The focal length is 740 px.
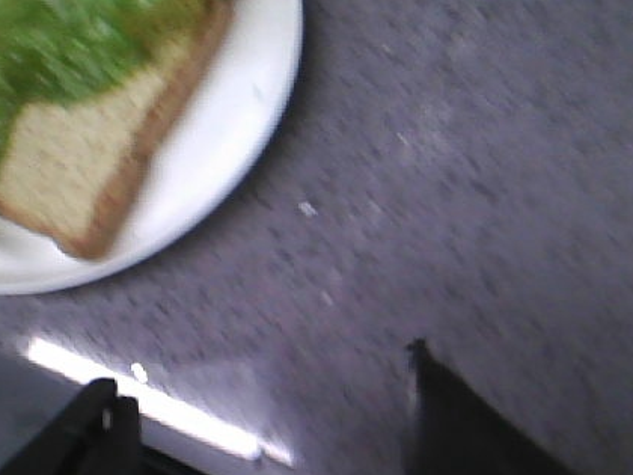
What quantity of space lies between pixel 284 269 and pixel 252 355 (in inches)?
1.20

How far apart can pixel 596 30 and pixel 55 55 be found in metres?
0.18

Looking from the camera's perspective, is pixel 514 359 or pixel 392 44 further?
pixel 392 44

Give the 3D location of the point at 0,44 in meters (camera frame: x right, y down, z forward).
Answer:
(-0.105, -0.064, 0.240)

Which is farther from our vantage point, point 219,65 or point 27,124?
point 219,65

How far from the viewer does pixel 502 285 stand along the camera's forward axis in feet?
0.80

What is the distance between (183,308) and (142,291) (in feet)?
0.05

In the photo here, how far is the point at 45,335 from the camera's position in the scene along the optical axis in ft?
0.83

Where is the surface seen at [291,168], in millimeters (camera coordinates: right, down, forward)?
(-9, -24, 260)

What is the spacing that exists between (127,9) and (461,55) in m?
0.12

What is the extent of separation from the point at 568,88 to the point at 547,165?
2.8 centimetres

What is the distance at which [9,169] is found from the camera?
246mm

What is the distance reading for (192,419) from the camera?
0.24m

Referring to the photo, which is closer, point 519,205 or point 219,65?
point 519,205

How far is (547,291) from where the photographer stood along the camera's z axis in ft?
0.79

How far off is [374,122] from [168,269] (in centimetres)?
8.8

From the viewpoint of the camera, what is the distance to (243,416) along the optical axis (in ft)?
0.79

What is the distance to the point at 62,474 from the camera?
0.272 ft

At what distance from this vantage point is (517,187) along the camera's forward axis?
0.25 m

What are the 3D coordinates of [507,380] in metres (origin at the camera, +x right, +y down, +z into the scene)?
(0.058, 0.044, 0.236)

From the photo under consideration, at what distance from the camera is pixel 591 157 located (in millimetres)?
251
